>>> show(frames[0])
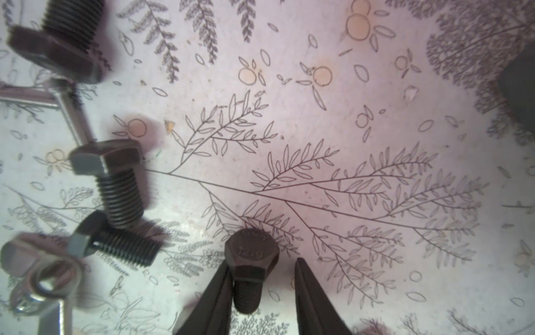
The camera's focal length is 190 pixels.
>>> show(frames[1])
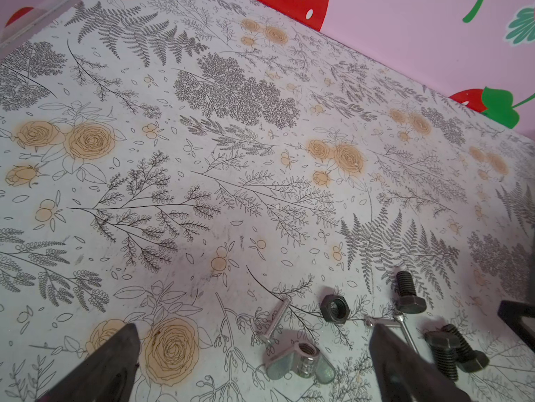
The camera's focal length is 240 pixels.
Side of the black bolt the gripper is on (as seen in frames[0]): right
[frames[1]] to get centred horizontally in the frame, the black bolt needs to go left.
